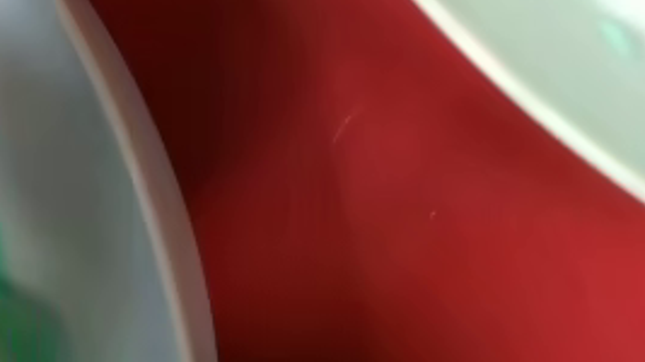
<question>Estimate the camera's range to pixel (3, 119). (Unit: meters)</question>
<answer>0.110 m</answer>
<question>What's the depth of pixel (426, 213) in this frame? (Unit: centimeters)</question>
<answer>9.1 cm</answer>
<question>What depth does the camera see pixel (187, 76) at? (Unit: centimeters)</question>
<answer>9.9 cm</answer>
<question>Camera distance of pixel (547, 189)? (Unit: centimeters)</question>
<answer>8.6 cm</answer>
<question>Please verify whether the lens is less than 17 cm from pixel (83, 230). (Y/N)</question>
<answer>Y</answer>
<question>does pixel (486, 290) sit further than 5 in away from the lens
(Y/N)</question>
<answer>N</answer>
